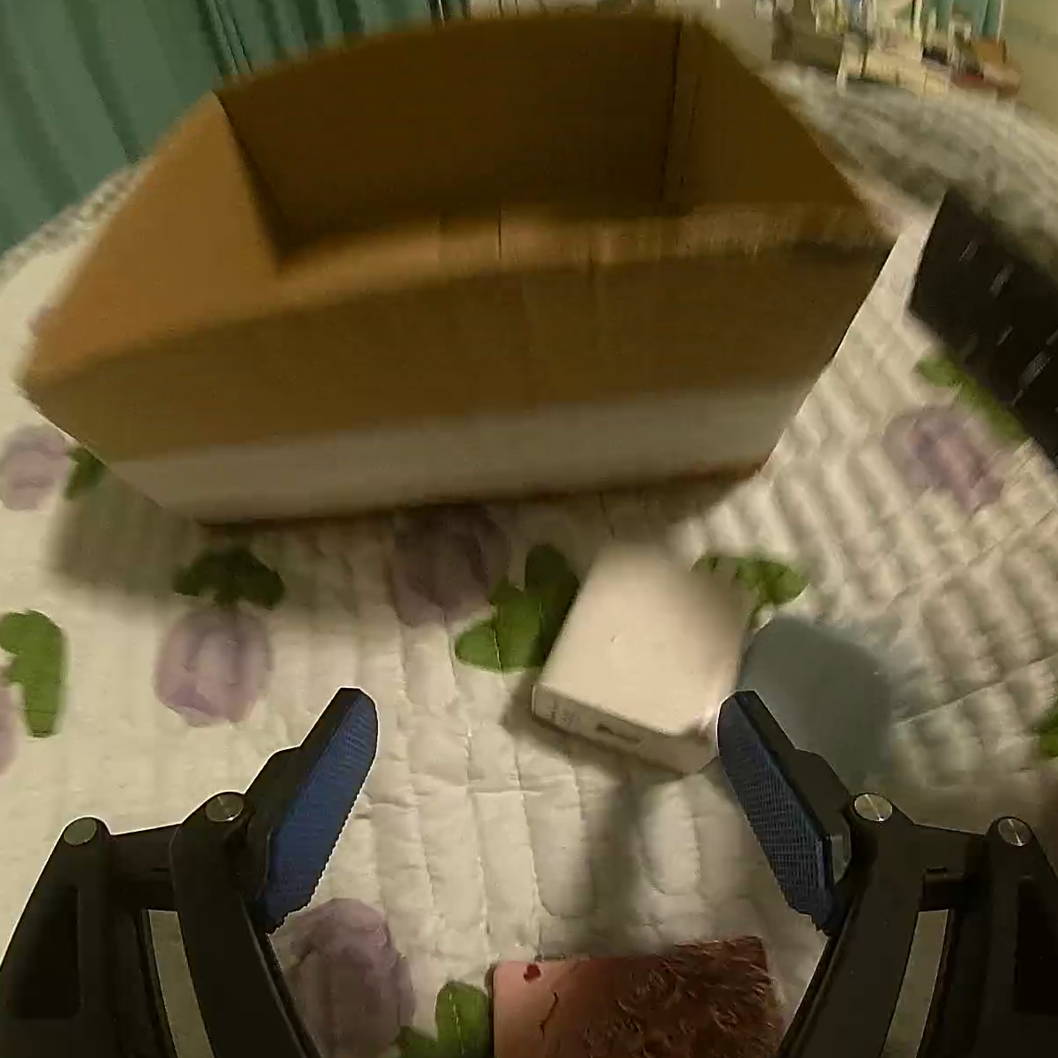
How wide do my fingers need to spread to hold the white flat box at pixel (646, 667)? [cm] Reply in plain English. roughly 4.8 centimeters
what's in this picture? A gripper with blue-padded fingers reaches over a white quilt with purple flowers, where there's an open cardboard box, a small white box, a bluish-grey item, a dark object and a pinkish-brown item.
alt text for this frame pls Gripper jaws open above a floral quilt with several objects on it.
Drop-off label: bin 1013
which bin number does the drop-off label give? Bin 1013
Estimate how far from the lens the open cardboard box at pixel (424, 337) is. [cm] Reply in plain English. 9.8 centimeters.
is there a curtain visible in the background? Yes, there's a green one at the top left.
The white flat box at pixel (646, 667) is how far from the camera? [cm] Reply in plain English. I'd estimate 13.4 centimeters.
